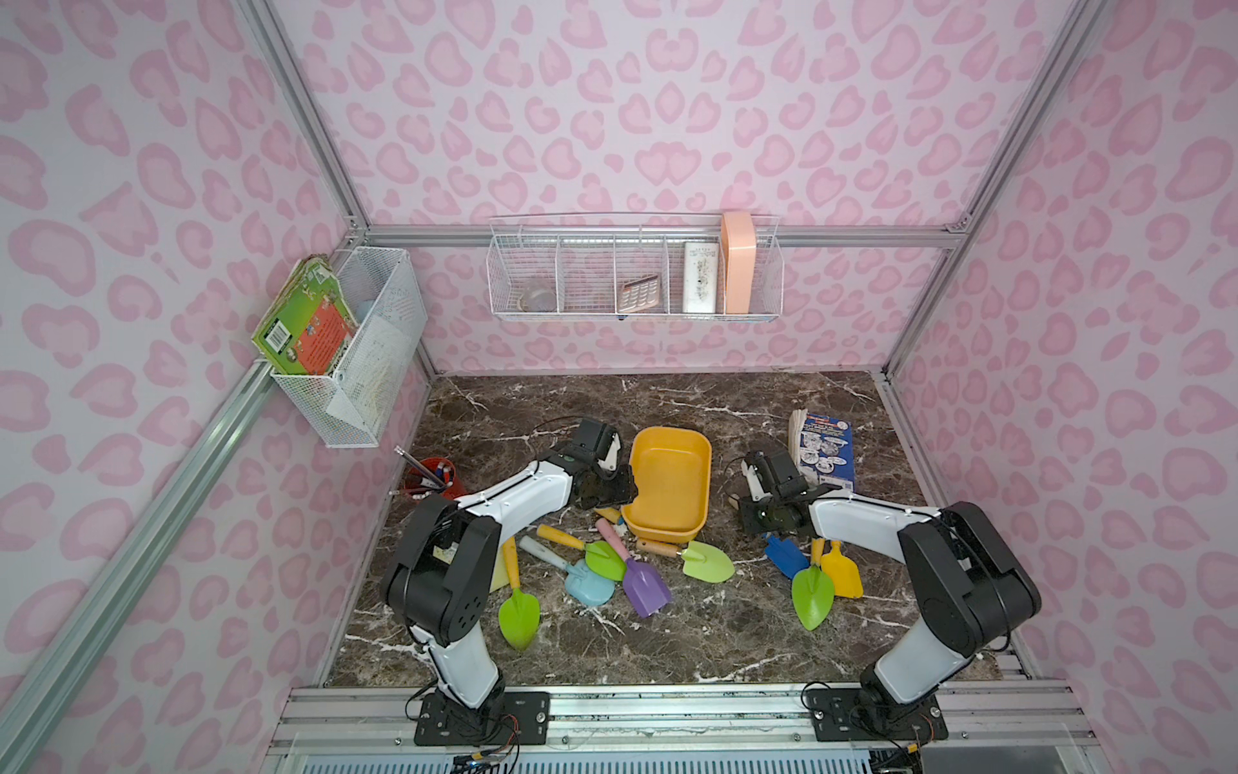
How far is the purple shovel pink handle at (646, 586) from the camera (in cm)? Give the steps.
Physical size ≈ 9.5 cm
Edges: (633, 561), (658, 611)
Apparent size = √((658 − 633)² + (611 − 561)²) = 56 px
Focal length ≈ 480 px
Depth = focal length × physical size ÷ apparent size = 480 × 9.5 ÷ 56 = 81.4 cm
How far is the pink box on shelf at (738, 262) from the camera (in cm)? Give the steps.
Physical size ≈ 18.4 cm
Edges: (738, 211), (738, 314)
Apparent size = 314 − 211 = 103 px
Depth = focal length × physical size ÷ apparent size = 480 × 18.4 ÷ 103 = 85.7 cm
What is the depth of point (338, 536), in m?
0.916
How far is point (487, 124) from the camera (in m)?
0.842
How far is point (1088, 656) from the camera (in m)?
0.746
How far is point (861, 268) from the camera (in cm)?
105.9
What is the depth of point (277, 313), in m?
0.671
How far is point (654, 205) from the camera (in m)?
0.951
